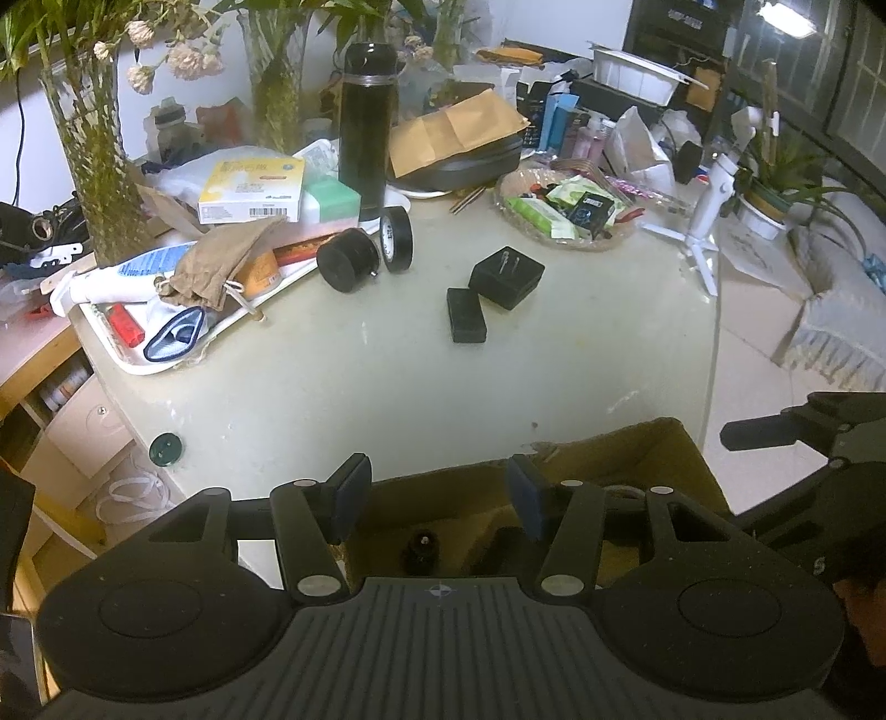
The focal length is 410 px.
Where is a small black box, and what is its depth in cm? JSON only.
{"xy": [505, 276], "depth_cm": 40.9}
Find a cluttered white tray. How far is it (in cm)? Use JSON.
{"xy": [130, 361], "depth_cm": 30.3}
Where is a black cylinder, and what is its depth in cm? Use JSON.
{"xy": [370, 63], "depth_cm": 36.5}
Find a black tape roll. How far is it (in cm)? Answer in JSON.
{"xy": [395, 234], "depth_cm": 40.6}
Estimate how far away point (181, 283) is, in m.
0.306
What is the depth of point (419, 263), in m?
0.474
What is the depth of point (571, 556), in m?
0.068
